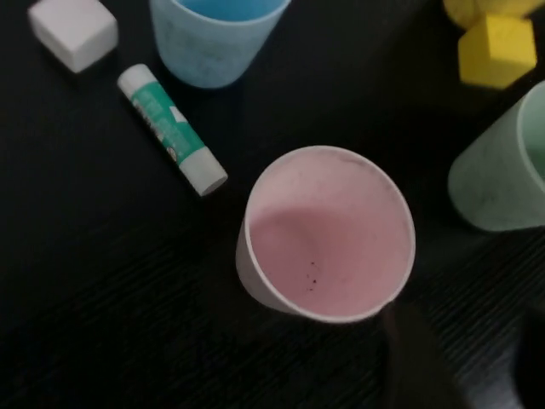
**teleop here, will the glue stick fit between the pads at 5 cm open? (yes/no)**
Yes

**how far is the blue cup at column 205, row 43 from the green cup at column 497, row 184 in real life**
Around 17.9 cm, point to point.

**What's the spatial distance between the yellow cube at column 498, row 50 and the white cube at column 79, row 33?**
Roughly 27.4 cm in a straight line.

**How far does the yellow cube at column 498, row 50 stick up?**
It stands 3.4 cm high.

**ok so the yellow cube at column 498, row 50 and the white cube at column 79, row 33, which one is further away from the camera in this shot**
The yellow cube, it's more distant.

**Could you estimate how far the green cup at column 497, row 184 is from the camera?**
Looks like 29.5 cm.

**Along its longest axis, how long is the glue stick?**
It comes to about 8.8 cm.

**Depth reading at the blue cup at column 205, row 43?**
Its depth is about 27.4 cm.

